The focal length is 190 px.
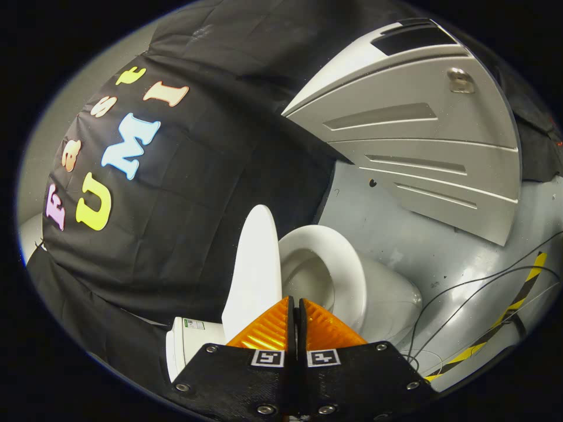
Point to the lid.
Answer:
[254,269]

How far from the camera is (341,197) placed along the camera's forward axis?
101.1 centimetres

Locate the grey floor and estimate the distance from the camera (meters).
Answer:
[441,252], 0.441 meters

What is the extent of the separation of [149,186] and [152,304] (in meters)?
0.797

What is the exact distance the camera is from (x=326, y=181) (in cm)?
121.8

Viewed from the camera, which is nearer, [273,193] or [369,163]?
[369,163]

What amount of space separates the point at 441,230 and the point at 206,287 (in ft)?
3.820

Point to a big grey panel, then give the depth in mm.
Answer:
[418,135], 180 mm

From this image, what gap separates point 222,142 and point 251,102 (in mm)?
341

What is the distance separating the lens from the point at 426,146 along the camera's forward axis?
189 mm

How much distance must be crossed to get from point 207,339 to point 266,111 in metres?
1.276

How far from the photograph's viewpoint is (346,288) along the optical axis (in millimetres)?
237

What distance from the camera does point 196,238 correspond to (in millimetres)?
947

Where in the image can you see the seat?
[336,258]

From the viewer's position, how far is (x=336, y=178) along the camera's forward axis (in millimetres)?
1122

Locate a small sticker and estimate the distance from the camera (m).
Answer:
(194, 324), 0.446 m

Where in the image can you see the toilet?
(324, 281)

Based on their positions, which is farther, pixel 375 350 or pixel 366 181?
pixel 366 181

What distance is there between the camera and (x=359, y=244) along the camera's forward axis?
782mm

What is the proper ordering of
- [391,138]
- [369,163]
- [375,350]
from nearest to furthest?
1. [375,350]
2. [391,138]
3. [369,163]

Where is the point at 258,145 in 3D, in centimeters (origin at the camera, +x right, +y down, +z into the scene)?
(-13.7, -43.4, 104.0)

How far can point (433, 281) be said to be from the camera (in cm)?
42.4

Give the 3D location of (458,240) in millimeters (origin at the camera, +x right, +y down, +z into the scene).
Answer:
(542, 96, 399)
